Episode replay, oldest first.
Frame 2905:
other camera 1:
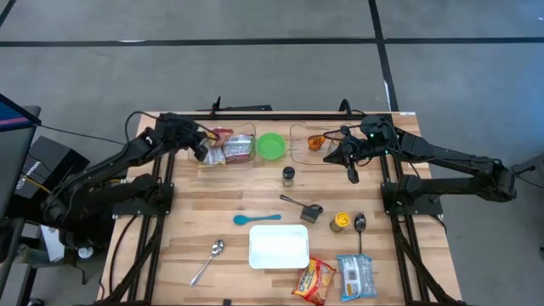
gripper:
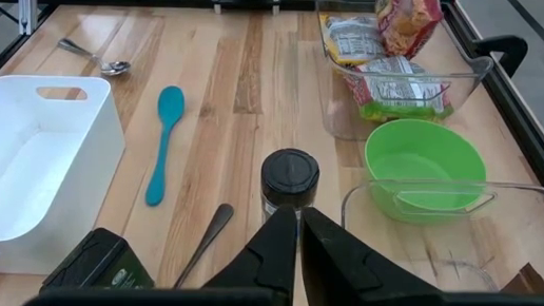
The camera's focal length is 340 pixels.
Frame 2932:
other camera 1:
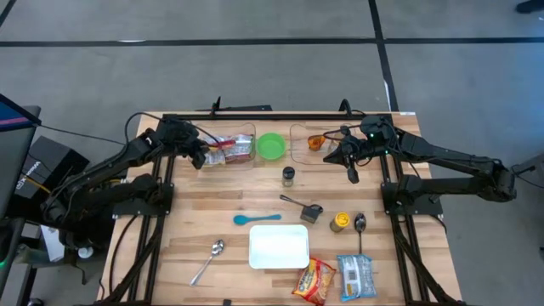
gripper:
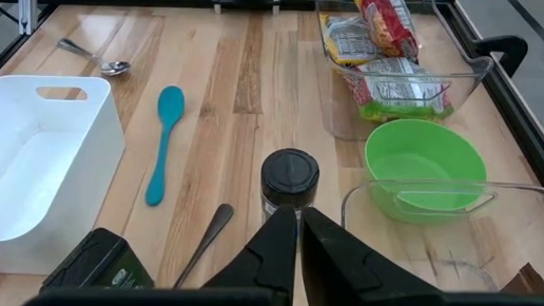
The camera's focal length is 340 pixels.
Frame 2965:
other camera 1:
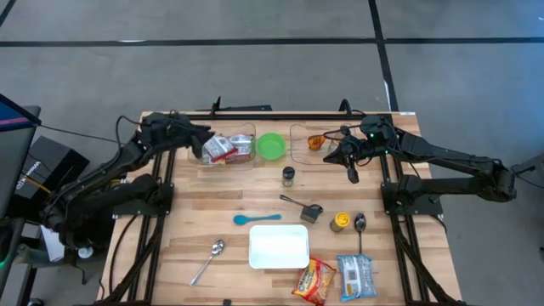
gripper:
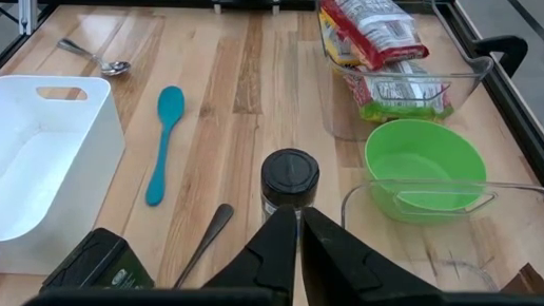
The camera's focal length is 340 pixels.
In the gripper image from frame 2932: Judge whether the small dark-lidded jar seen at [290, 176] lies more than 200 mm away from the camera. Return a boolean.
true

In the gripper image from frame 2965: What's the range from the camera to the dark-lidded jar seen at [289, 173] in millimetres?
It's roughly 255 mm from the lens.

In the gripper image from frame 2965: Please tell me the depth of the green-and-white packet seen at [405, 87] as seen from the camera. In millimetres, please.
Looks like 394 mm.

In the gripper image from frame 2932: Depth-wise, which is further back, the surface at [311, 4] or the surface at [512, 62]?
The surface at [311, 4] is further.

